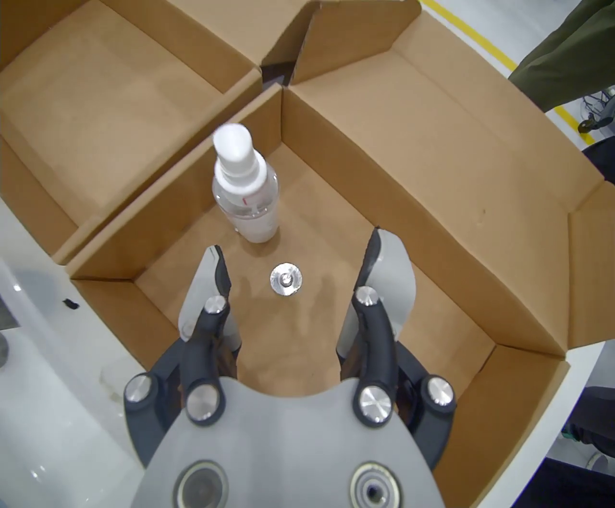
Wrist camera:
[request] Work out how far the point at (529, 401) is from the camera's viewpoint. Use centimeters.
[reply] 16.1 cm
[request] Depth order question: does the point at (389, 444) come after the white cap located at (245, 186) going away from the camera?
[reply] no
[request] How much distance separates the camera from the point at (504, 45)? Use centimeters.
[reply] 118.0 cm
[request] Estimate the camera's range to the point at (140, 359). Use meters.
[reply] 0.143 m
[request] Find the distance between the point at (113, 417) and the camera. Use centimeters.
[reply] 19.7 cm
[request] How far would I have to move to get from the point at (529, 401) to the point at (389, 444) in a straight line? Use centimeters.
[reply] 21.2 cm
